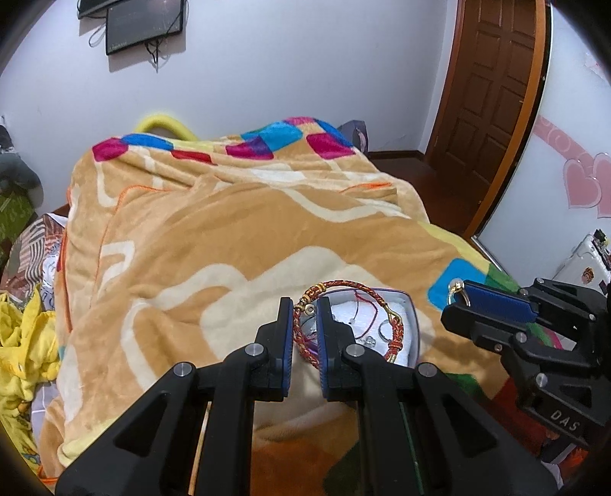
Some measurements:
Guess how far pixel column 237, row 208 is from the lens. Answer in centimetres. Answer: about 25.3 cm
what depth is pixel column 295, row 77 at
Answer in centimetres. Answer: about 106.1 cm
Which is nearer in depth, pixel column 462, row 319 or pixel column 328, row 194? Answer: pixel column 462, row 319
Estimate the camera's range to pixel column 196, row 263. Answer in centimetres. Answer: about 21.4 cm
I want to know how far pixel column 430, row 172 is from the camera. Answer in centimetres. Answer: about 174.7 cm
